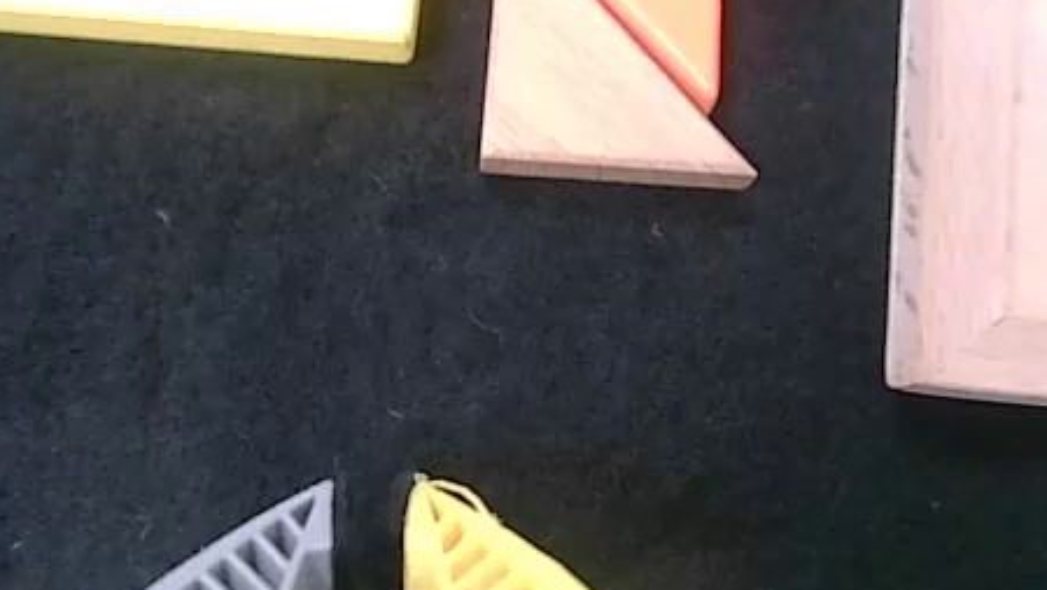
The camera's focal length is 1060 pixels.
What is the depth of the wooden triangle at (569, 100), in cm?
13.7
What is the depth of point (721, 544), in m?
0.128
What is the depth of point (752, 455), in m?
0.129
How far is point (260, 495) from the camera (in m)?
0.132
